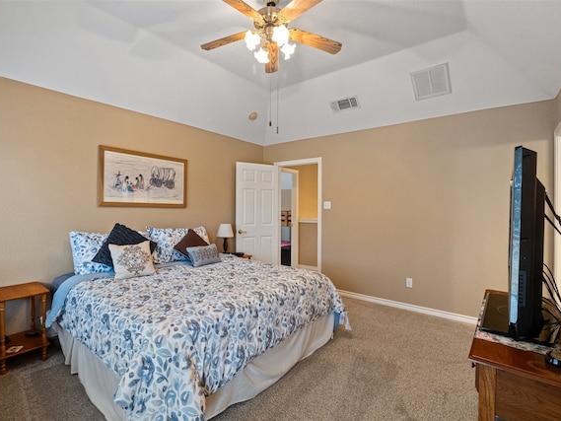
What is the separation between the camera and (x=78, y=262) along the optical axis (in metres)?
2.66

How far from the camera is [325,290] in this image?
2771 mm

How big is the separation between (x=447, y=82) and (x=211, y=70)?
275 cm

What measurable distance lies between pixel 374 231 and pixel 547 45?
2.54 metres

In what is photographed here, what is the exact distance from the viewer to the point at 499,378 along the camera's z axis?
1.04 metres

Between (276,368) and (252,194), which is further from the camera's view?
(252,194)

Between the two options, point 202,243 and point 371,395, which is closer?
point 371,395

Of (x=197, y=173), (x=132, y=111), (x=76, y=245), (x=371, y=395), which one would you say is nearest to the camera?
(x=371, y=395)

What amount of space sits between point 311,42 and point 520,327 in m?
2.24

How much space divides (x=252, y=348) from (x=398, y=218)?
2.79 m

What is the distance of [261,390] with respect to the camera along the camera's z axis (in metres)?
2.04

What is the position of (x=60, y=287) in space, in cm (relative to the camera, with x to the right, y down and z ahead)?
(-192, 67, 240)

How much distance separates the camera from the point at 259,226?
476 cm

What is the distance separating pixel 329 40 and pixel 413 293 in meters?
3.19

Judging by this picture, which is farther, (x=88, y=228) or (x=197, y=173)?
(x=197, y=173)

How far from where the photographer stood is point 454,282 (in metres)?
3.53

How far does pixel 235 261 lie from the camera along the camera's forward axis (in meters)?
3.29

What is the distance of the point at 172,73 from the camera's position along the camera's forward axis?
3259 mm

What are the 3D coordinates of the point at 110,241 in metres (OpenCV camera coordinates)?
(-1.69, 0.30, 2.76)

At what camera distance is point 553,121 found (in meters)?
2.98

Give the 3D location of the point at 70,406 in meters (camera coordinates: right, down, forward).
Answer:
(-1.40, 1.30, 1.84)

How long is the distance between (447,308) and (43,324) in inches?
166

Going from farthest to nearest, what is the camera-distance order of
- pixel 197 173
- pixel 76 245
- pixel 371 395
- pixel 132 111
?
pixel 197 173
pixel 132 111
pixel 76 245
pixel 371 395
